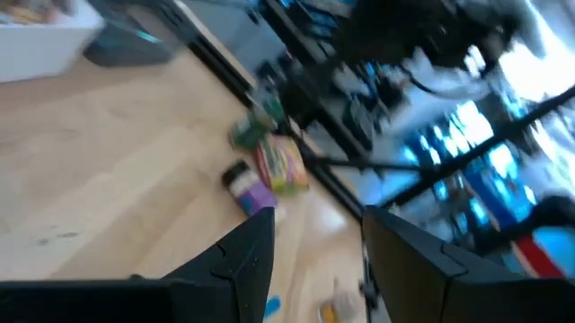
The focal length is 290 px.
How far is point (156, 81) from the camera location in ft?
1.58

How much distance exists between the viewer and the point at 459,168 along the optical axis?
64.5cm

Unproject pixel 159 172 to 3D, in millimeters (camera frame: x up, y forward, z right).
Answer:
(-10, 372, -167)

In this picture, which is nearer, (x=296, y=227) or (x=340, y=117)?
(x=296, y=227)

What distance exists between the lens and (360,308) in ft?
1.74

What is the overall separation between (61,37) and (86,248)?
21.4cm

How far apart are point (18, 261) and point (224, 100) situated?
1.497 feet

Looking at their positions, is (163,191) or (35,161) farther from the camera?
(163,191)

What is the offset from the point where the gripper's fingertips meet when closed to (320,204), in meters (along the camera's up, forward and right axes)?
(-0.071, 0.557, 0.060)

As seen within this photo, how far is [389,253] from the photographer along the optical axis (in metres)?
0.08

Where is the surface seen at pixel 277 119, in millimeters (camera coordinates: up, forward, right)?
(78, 509, -22)

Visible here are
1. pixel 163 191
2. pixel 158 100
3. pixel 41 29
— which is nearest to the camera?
pixel 41 29

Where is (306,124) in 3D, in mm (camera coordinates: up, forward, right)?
(126, 908, 53)

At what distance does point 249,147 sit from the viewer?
54.8cm

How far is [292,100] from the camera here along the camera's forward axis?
0.68 metres

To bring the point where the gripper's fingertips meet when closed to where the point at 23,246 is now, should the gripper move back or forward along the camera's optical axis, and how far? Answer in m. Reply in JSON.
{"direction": "forward", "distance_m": 0.117}

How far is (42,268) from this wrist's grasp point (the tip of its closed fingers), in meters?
0.24

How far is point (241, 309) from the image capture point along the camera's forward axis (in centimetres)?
6.4

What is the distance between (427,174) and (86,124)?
65.4cm

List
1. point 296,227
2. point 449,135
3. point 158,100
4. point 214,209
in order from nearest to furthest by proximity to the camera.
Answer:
1. point 214,209
2. point 158,100
3. point 296,227
4. point 449,135

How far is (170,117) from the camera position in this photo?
454 millimetres

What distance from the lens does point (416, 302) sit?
70 mm

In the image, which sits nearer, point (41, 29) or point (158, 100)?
point (41, 29)

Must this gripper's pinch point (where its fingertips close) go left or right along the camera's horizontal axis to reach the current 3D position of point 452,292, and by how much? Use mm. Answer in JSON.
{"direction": "right", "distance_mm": 22}

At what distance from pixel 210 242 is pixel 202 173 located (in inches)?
4.39

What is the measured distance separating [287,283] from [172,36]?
1.529 ft

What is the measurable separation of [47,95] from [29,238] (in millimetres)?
172
